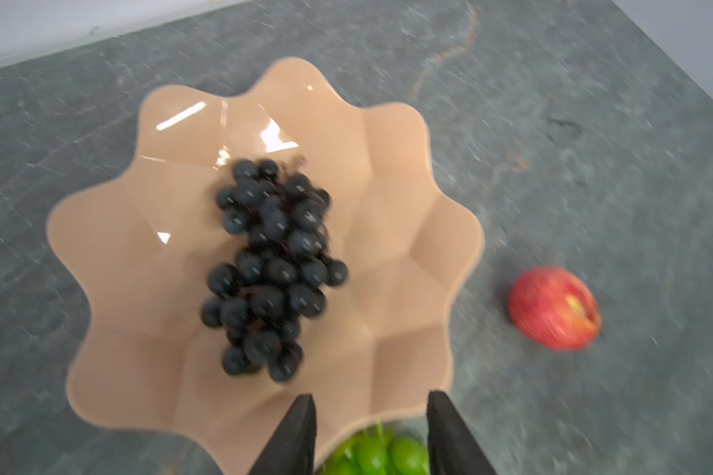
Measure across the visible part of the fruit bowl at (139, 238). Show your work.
Actual size ≈ 24.1 cm
Edge pixels: (91, 310), (478, 222)
Size in the image = √((478 − 91)² + (310 − 222)²) = 397 px
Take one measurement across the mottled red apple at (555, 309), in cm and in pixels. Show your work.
Actual size ≈ 5.2 cm
Edge pixels: (539, 342), (573, 275)
Size in the image = √((573 − 539)² + (342 − 275)²) = 75 px
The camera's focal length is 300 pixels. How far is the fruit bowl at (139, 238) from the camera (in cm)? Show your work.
Distance from the camera = focal length × actual size ÷ size in the image = 300 × 24.1 ÷ 397 = 18.2 cm
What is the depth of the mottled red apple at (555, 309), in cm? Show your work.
Distance from the camera = focal length × actual size ÷ size in the image = 300 × 5.2 ÷ 75 = 20.8 cm
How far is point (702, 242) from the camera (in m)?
0.310
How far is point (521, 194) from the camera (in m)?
0.300
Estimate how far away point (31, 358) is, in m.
0.204
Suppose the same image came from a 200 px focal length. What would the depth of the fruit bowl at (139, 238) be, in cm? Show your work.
Distance from the camera = focal length × actual size ÷ size in the image = 200 × 24.1 ÷ 397 = 12.1 cm
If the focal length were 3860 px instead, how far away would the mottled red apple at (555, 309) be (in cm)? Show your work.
Distance from the camera = focal length × actual size ÷ size in the image = 3860 × 5.2 ÷ 75 = 267.6 cm
